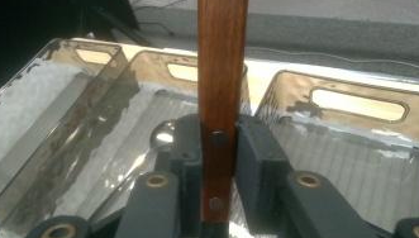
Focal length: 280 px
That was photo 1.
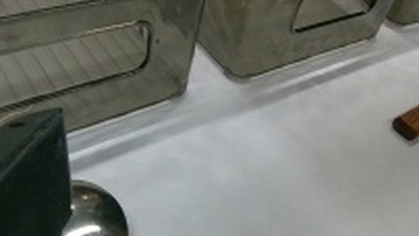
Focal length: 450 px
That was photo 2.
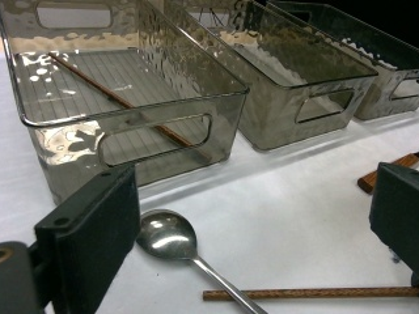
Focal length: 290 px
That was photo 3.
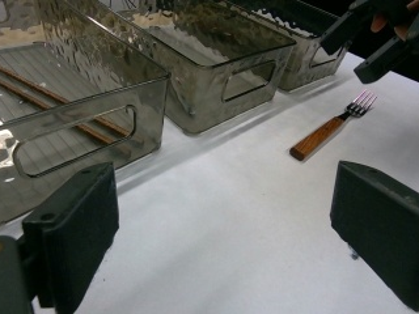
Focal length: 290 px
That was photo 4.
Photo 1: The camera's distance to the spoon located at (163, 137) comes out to 357 millimetres.
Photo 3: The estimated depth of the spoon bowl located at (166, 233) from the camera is 206 millimetres.
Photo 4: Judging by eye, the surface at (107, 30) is 253 millimetres from the camera.
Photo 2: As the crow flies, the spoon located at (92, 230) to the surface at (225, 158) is 79 millimetres.
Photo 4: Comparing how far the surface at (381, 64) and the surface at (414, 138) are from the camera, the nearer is the surface at (381, 64).
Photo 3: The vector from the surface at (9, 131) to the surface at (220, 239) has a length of 208 millimetres.
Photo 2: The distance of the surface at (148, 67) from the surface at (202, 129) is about 47 millimetres.
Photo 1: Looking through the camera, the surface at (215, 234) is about 96 millimetres away.
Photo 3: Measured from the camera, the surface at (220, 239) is 209 millimetres away.
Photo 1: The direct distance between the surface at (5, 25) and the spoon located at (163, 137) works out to 962 millimetres.
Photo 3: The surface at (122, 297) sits 171 millimetres from the camera.
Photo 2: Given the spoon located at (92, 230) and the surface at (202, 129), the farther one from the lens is the surface at (202, 129).
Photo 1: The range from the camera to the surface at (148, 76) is 403 millimetres.
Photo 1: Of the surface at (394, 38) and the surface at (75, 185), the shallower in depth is the surface at (75, 185).
